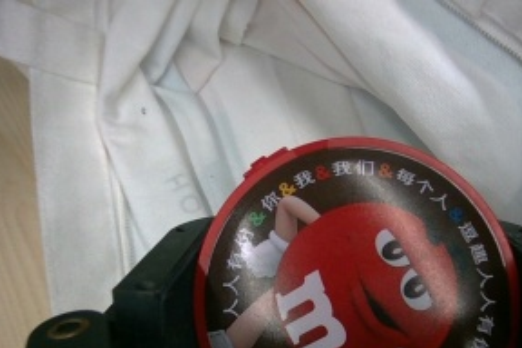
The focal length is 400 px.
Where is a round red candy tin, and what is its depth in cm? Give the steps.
Location: (357, 292)
Endpoints: (196, 286), (515, 286)
Size in pixels = 515 - 196 = 319 px
True size: about 6.1 cm
Distance = focal length * true size / size in pixels = 400 * 6.1 / 319 = 7.6 cm
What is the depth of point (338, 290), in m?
0.074
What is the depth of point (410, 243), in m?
0.075
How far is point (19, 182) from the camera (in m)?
0.199
